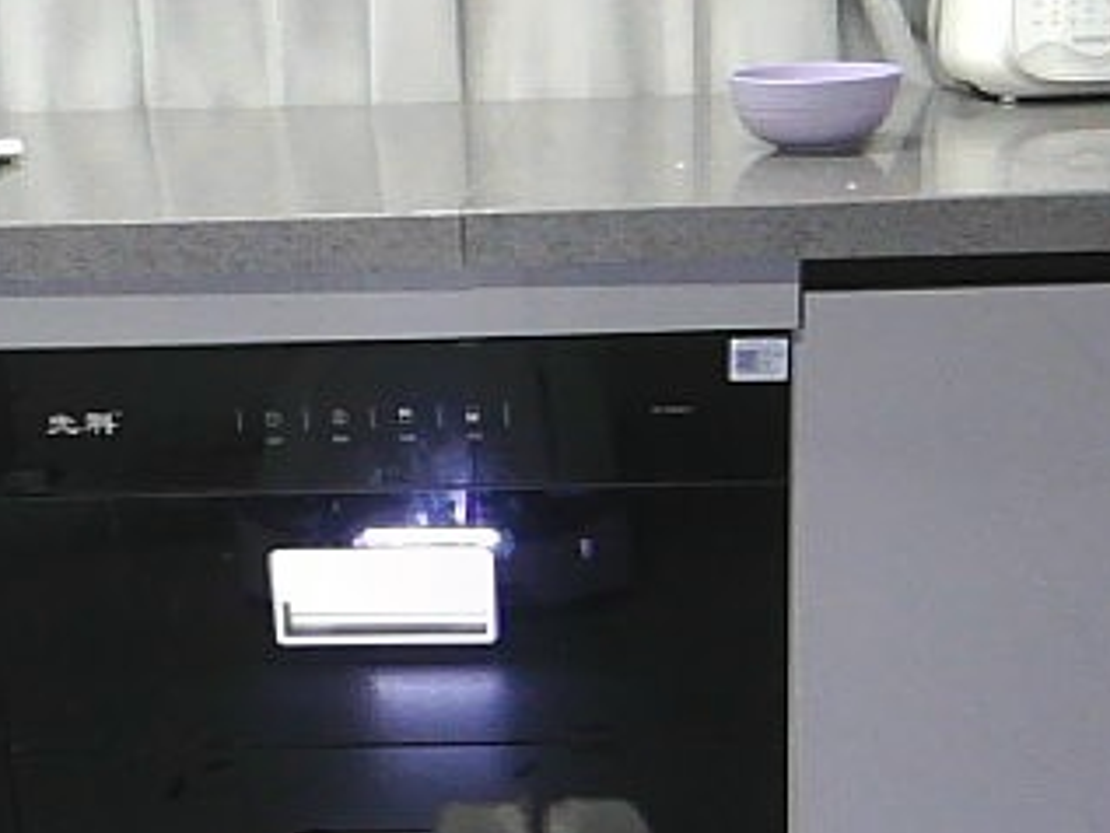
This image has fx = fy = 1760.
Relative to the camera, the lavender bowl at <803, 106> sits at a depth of 130 centimetres.
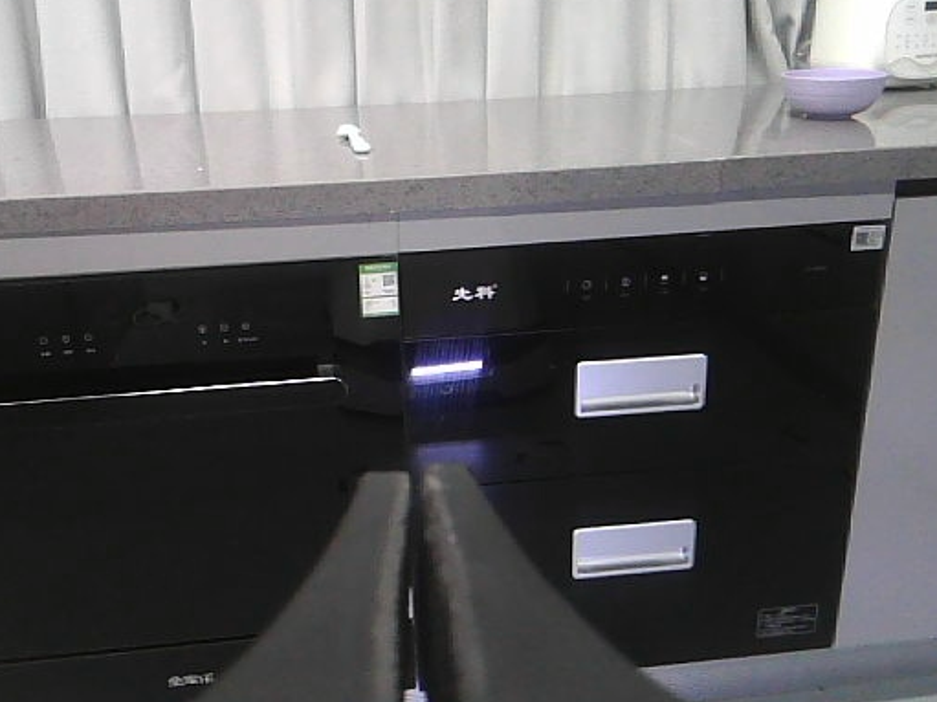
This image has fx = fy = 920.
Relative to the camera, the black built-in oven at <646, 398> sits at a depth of 114 centimetres.
